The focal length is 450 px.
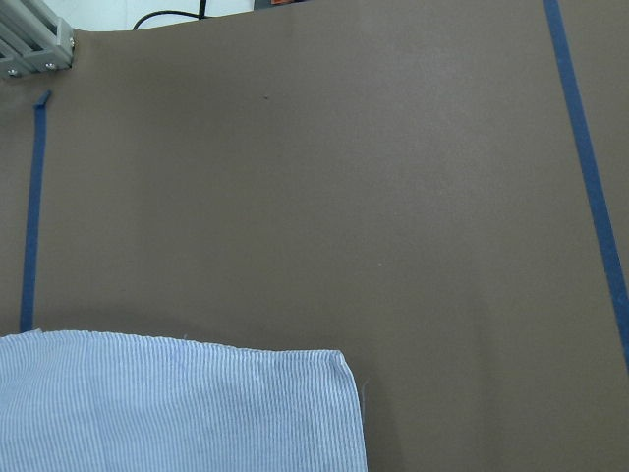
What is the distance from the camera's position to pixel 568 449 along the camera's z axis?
262 millimetres

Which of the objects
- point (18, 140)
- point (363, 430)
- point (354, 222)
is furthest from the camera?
point (18, 140)

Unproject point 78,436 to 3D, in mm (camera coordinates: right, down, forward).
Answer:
(-157, 133, 299)

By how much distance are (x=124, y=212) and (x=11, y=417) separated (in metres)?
0.157

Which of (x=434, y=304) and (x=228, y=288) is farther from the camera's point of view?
(x=228, y=288)

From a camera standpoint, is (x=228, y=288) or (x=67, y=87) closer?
(x=228, y=288)

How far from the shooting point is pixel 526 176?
305 millimetres

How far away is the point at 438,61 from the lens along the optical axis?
334 millimetres

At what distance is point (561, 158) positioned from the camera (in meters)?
0.305

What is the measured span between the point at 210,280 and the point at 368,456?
0.152 m

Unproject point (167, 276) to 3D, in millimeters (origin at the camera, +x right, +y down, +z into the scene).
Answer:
(-104, 30, 320)

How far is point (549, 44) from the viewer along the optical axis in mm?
326

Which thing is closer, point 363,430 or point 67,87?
point 363,430

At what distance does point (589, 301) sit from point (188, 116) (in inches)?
12.05

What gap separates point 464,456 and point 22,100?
0.422 m

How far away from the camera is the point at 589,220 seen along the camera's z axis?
0.959ft

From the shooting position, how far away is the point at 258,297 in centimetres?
30.8

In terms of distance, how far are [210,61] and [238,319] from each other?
0.668 ft

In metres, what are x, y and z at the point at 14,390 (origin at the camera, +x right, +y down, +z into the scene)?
(-0.208, 0.108, 0.312)

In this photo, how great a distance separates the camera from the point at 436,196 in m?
0.309

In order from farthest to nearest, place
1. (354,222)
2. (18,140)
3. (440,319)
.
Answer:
(18,140) > (354,222) > (440,319)

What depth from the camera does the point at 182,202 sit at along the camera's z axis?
1.092 ft

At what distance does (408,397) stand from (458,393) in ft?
0.099
